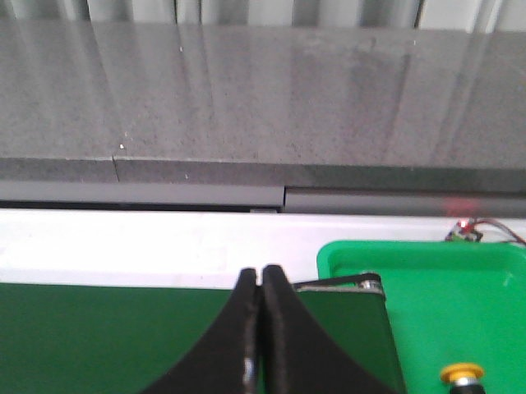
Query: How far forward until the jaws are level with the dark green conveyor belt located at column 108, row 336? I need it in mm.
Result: About 182 mm along the axis.
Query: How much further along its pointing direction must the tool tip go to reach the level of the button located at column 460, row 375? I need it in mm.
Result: Estimated 185 mm.
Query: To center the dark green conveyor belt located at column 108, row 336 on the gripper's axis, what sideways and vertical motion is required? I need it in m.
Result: Shift 0.134 m left and 0.170 m down.
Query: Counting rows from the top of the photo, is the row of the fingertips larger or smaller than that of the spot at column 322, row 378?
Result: The row number is smaller for the fingertips.
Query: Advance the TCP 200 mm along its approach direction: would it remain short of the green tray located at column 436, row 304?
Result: yes
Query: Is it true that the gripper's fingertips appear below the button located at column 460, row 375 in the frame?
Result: No.
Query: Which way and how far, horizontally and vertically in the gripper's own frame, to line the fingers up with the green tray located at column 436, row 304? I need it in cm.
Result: You'd move 19.2 cm right and 21.3 cm down.
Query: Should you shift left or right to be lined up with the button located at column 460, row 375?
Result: Going by the photo, right.
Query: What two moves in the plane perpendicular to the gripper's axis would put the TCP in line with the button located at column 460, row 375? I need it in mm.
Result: The gripper should go 174 mm right and 214 mm down.
